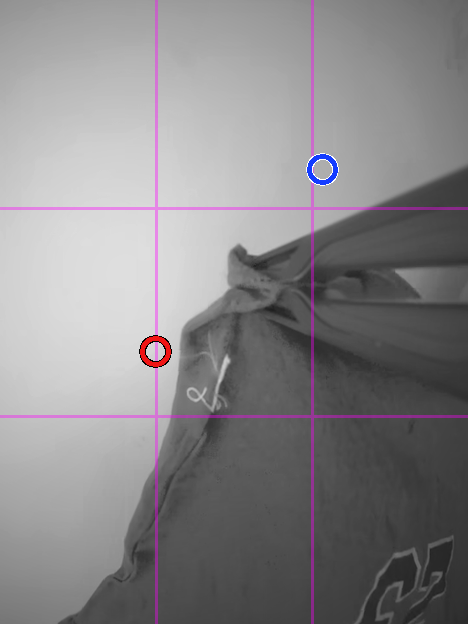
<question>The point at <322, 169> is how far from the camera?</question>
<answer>approx. 40.4 centimetres</answer>
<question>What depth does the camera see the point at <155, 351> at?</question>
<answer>approx. 39.8 centimetres</answer>
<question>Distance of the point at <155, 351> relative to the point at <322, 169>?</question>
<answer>approx. 31.5 centimetres</answer>
